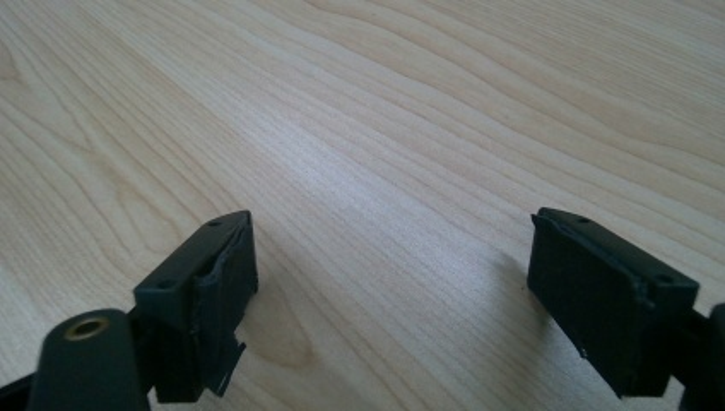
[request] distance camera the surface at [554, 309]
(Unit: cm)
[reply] 8.0 cm.
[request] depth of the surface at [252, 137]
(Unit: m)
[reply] 0.128 m.
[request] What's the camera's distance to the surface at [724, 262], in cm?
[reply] 10.6 cm.
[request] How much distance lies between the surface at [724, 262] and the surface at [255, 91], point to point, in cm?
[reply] 15.9 cm.
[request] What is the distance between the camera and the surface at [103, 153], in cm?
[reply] 12.5 cm.
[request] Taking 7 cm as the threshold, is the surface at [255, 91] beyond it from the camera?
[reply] Yes.
